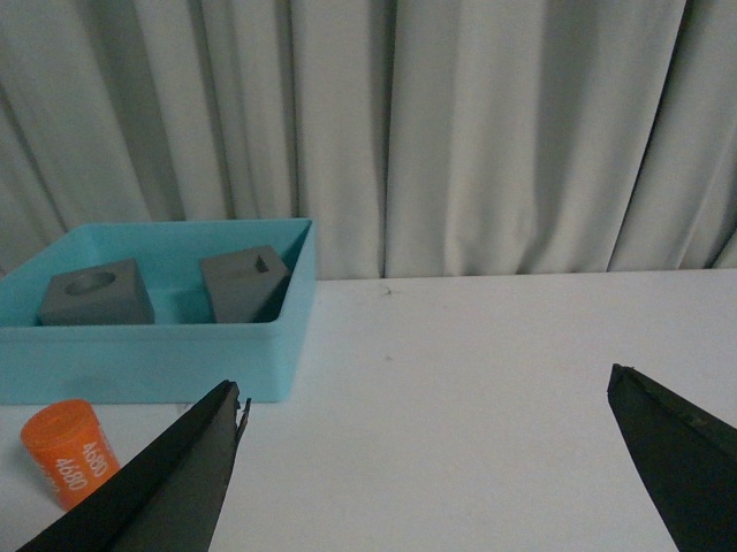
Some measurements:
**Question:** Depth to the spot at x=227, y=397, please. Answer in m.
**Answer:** 0.093 m or so.

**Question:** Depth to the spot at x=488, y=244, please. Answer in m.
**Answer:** 0.632 m or so.

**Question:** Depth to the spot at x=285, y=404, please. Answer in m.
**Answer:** 0.457 m or so.

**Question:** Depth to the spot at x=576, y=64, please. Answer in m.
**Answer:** 0.502 m or so.

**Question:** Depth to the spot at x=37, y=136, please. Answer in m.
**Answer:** 0.539 m or so.

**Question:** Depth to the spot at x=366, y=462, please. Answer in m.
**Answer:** 0.396 m or so.

